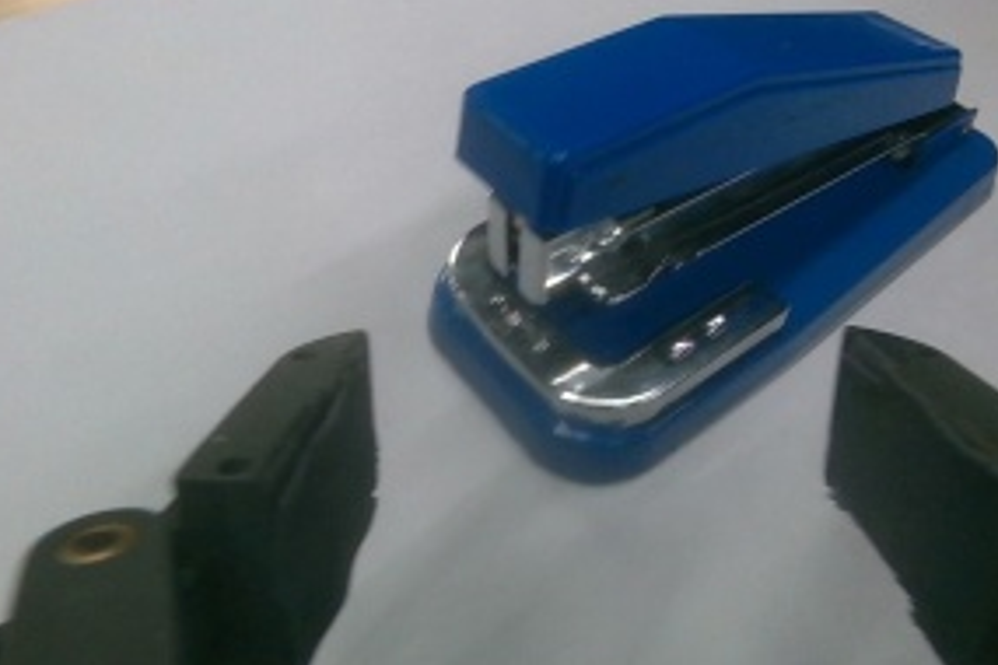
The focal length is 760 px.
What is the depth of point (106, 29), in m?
0.229
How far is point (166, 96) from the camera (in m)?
0.206
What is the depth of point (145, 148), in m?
0.191
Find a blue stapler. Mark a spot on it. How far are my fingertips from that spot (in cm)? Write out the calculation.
Where the fingertips would meet: at (598, 379), depth ≈ 11.2 cm
Blue stapler: at (726, 159), depth ≈ 11.9 cm
Ahead = object depth - fingertip depth = 11.9 - 11.2 = 0.7 cm
Right of the fingertips ≈ 2.1 cm
Down from the fingertips ≈ -3.4 cm
Distance = √(ahead² + right² + down²) = √(0.7² + 2.1² + (-3.4)²) = 4.1 cm
